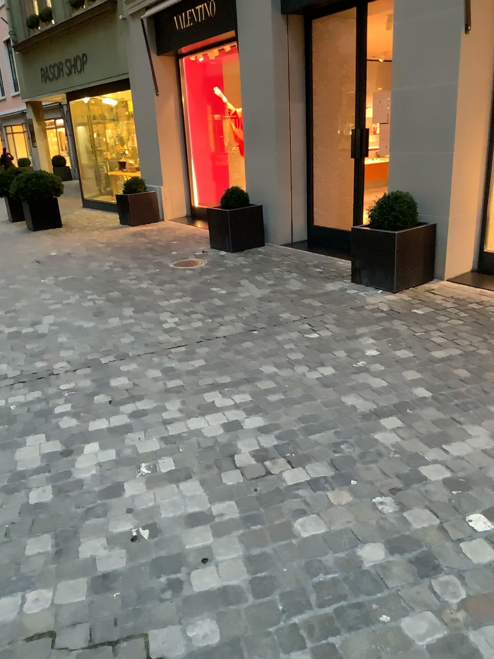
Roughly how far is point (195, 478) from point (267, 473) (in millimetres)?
295

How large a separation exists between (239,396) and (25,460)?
3.55 feet

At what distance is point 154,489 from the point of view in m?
2.18

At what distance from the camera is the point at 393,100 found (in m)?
4.68

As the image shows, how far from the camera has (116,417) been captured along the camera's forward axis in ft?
9.12

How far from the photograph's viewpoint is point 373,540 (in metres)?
1.82

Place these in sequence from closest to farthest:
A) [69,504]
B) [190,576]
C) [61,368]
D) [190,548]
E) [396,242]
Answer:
[190,576], [190,548], [69,504], [61,368], [396,242]

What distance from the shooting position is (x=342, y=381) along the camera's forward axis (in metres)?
3.02

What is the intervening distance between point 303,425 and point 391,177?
3.14 m

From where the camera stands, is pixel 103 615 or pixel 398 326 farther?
pixel 398 326

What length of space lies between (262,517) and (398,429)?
0.85m

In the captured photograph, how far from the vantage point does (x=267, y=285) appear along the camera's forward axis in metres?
4.93

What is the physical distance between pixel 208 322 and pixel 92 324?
0.92 meters

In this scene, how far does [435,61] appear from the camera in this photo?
4.39m

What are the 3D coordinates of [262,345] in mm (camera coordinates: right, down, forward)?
(109, 150, 3604)

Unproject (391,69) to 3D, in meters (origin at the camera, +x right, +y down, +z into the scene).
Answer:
(1.24, -2.15, 4.64)

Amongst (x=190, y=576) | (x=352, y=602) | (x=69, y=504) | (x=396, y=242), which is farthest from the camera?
(x=396, y=242)

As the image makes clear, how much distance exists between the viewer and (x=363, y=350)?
11.2ft

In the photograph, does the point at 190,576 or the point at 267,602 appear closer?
the point at 267,602

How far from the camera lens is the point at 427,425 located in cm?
250

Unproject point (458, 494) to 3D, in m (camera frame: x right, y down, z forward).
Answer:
(0.78, 0.64, 2.02)

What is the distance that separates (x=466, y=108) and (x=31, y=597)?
4.42 metres

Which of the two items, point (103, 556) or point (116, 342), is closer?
point (103, 556)
